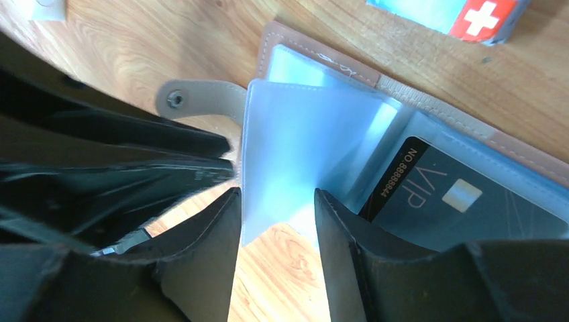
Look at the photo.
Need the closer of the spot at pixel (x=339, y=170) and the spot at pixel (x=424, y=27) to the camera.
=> The spot at pixel (x=424, y=27).
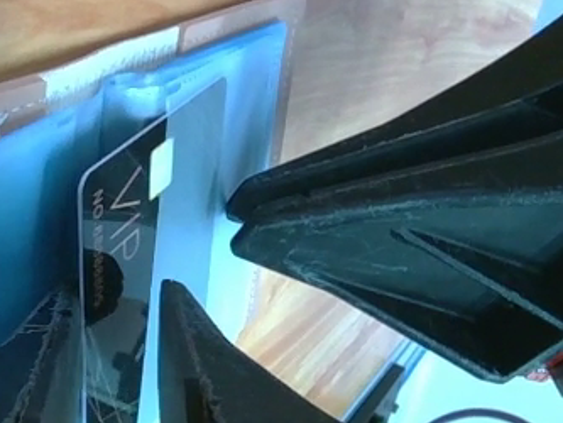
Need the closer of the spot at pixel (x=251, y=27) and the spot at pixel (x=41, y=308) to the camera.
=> The spot at pixel (x=41, y=308).
